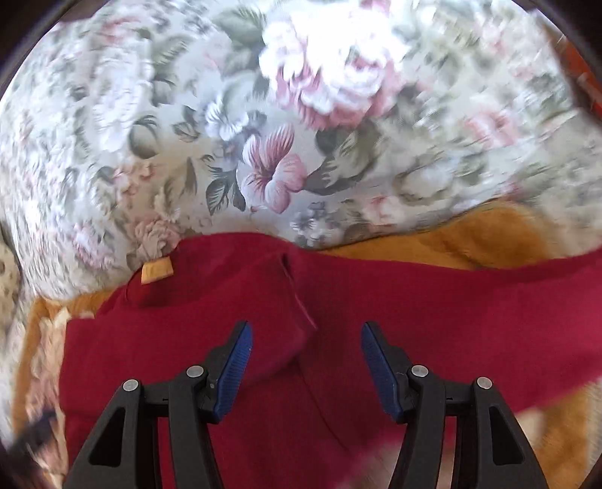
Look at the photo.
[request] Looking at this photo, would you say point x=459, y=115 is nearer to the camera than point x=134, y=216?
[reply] yes
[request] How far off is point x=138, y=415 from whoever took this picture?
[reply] ~1.9 inches
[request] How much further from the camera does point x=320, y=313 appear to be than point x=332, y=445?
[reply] ~2.4 inches
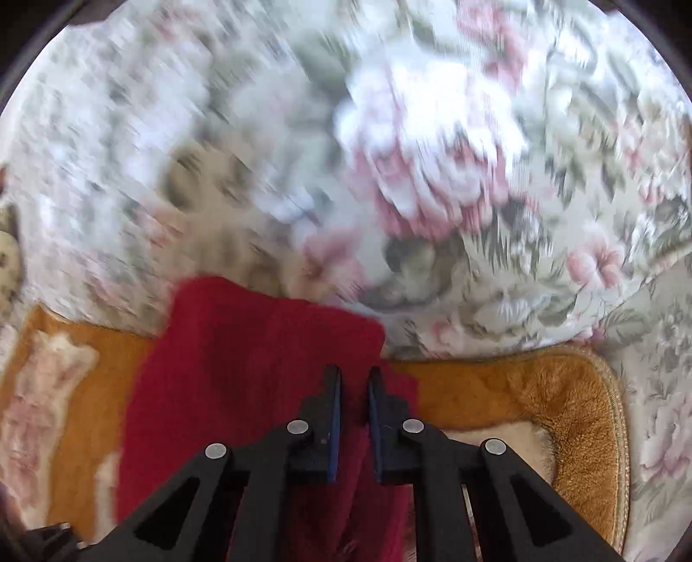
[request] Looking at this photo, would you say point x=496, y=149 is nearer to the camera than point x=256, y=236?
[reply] yes
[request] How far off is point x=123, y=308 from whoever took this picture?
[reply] ~9.6 inches
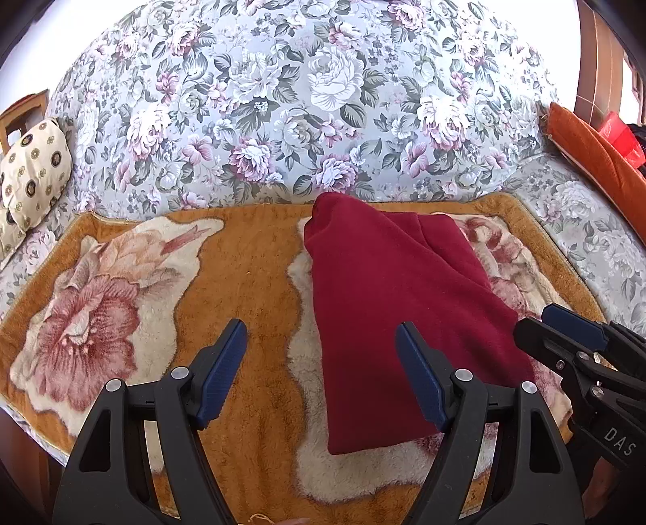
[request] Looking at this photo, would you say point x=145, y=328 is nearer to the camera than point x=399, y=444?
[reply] no
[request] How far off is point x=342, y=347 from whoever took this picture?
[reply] ~7.0 inches
